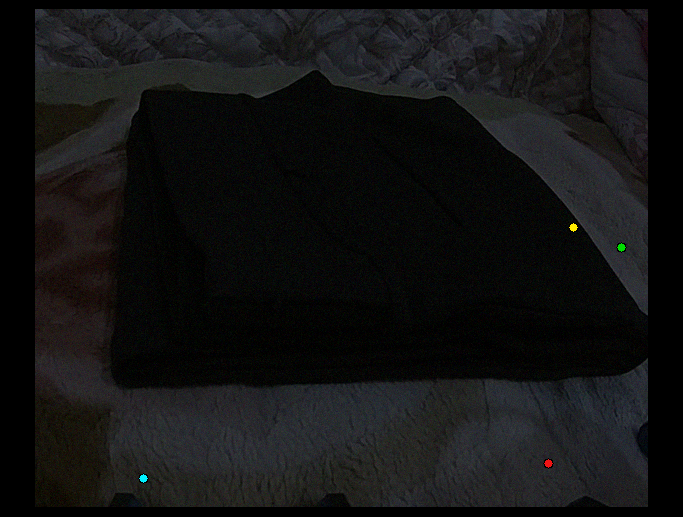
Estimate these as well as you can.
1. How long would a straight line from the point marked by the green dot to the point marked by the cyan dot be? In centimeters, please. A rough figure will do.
It comes to 32 cm.
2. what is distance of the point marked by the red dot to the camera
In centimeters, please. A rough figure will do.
About 14 cm from the camera.
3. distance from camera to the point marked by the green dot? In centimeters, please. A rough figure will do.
29 cm.
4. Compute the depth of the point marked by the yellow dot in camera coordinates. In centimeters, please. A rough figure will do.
23 cm, roughly.
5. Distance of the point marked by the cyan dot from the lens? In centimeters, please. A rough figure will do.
Somewhere near 10 cm.
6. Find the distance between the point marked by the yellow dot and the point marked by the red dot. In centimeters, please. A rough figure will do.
Estimated: 13 cm.
